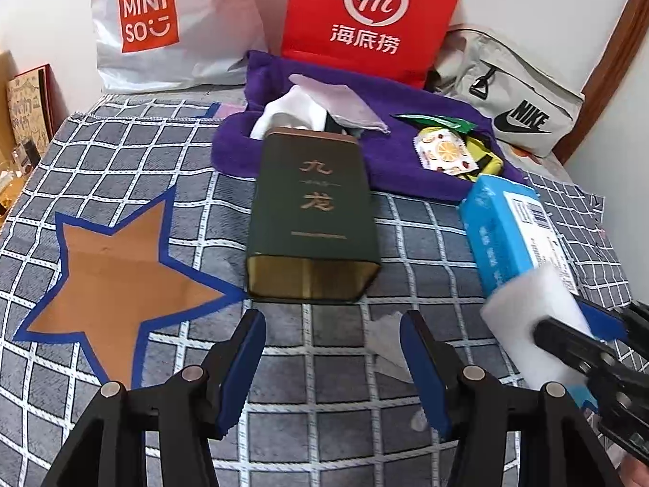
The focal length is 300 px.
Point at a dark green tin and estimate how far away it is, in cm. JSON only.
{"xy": [311, 215], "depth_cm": 17.2}
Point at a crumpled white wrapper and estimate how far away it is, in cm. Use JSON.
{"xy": [387, 332], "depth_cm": 20.7}
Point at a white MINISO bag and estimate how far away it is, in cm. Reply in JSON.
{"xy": [164, 14], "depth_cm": 21.1}
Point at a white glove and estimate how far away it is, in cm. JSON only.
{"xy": [285, 110], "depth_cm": 25.7}
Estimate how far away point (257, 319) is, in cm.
10.8
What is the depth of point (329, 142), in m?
0.218
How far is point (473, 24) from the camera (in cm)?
33.3
